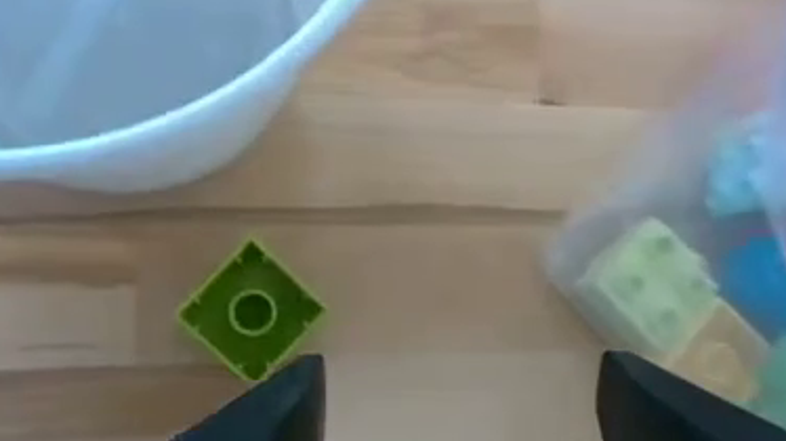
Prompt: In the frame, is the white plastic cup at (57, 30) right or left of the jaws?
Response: Left

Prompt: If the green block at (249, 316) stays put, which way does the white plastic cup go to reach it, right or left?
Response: Right

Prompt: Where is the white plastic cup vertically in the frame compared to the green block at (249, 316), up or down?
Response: Up

